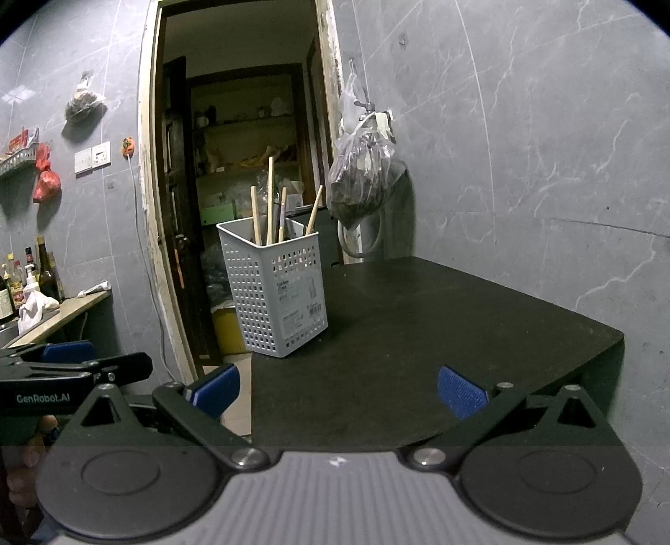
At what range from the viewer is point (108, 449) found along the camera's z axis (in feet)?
0.15

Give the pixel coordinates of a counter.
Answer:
(63,315)

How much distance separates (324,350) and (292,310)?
0.07m

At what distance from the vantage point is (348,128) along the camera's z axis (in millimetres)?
966

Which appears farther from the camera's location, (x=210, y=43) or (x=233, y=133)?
(x=233, y=133)

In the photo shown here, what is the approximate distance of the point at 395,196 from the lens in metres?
0.98

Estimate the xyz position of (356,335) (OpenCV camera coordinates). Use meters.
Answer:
(0.023, 0.061, 0.438)

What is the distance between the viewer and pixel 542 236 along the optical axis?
440 mm

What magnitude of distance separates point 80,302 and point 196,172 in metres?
1.53

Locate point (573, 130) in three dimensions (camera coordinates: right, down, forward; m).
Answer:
(0.344, -0.238, 0.315)

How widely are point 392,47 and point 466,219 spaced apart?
61.7 centimetres

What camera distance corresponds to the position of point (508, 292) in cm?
52.5

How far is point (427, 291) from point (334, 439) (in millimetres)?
415

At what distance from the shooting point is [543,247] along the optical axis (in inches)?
17.35

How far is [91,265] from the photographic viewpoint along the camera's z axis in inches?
35.73

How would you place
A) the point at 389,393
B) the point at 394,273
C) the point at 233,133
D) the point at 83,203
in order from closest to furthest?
1. the point at 389,393
2. the point at 394,273
3. the point at 83,203
4. the point at 233,133

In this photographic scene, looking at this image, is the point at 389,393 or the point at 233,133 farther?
the point at 233,133

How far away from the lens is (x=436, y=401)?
266 mm
